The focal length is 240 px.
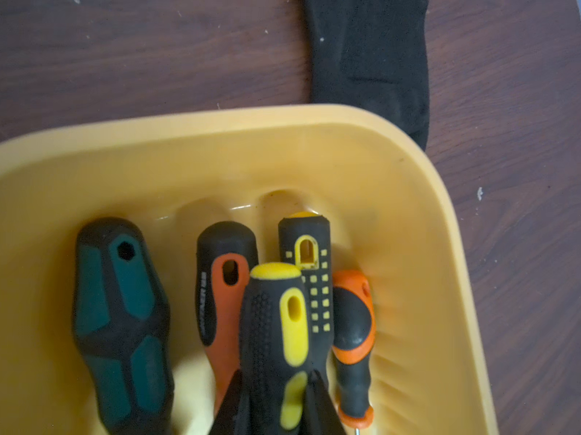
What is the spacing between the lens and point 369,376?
0.13m

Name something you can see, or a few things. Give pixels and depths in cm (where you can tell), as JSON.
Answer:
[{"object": "storage box", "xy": [190, 150]}, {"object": "yellow-and-black screwdriver", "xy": [275, 320], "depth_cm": 7.1}]

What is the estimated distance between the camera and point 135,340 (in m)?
0.08

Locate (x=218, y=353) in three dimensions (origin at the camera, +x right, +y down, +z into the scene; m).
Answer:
(-0.028, 0.050, 0.091)

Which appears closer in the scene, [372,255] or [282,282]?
[282,282]

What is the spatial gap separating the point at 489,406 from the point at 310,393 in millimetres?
84

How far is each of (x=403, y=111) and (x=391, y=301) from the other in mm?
103

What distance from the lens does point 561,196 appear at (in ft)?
0.86

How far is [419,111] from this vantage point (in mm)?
158

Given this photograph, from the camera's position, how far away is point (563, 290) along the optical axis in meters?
0.25

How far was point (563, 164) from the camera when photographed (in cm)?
26.7

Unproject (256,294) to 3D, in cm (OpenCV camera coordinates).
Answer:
(-1.1, 2.3, 7.4)

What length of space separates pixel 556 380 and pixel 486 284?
135 millimetres

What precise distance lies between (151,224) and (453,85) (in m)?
0.24

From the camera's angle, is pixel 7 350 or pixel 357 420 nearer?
pixel 7 350

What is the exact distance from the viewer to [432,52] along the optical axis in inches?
7.90

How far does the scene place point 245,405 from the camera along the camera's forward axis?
0.228ft
